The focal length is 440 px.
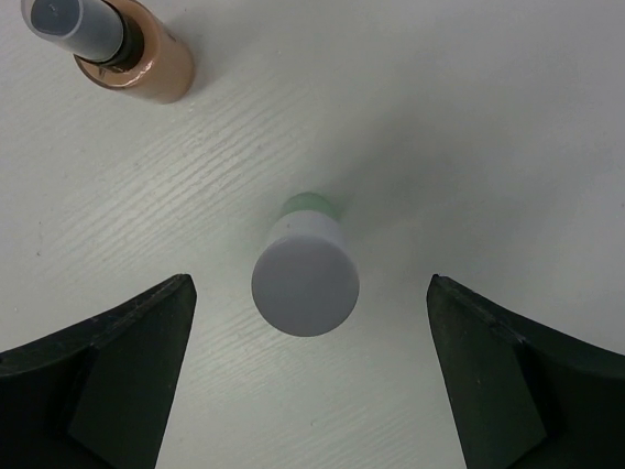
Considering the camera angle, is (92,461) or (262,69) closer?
(92,461)

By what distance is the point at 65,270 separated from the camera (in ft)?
0.772

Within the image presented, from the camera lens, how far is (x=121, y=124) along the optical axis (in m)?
0.221

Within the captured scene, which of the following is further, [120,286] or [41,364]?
[120,286]

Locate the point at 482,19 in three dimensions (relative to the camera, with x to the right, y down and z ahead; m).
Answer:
(0.085, -0.107, 0.213)

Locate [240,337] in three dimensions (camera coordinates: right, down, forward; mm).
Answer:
(-40, 57, 243)

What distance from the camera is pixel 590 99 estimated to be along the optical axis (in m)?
0.221

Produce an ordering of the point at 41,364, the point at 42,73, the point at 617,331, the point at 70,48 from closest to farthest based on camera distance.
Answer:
the point at 41,364 < the point at 70,48 < the point at 42,73 < the point at 617,331

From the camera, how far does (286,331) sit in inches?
4.82

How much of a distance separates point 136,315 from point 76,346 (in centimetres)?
2.0

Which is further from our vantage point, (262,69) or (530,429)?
(262,69)

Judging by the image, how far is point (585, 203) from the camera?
0.230m

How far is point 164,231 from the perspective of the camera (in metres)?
0.232

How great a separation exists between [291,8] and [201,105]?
6.6 centimetres

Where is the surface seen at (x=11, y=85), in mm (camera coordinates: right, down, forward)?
(-155, -77, 217)

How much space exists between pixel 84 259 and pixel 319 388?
0.149 m

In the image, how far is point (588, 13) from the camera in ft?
0.698

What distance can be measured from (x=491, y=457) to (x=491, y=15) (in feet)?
0.662

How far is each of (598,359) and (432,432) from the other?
20.3cm

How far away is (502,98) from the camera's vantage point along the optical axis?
220 mm

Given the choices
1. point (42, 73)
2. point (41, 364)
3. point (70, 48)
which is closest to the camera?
point (41, 364)

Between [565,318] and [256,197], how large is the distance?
18.4 cm

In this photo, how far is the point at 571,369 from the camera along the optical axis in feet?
0.225
